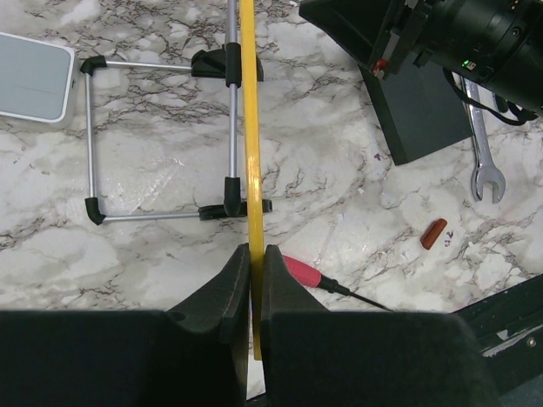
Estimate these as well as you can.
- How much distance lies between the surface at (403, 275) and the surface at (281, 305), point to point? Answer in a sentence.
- The distance separating the surface at (403, 275) and the surface at (281, 305) is roughly 357 millimetres.
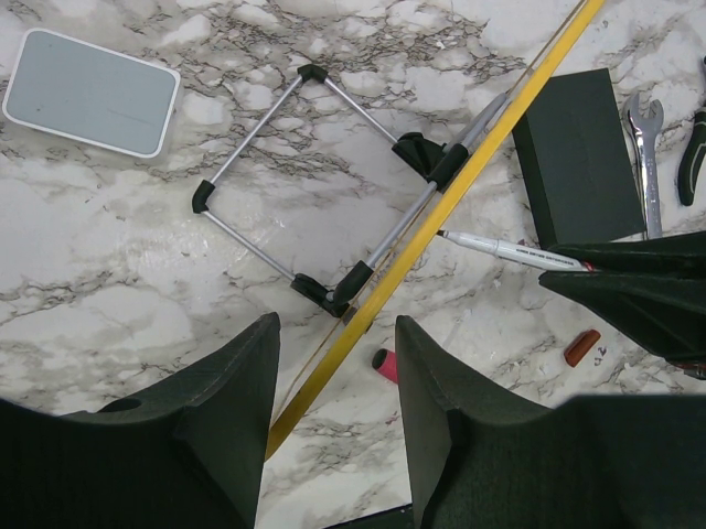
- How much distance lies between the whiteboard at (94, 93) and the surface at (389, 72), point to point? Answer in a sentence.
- The distance separating the whiteboard at (94, 93) and the surface at (389, 72) is roughly 233 millimetres.
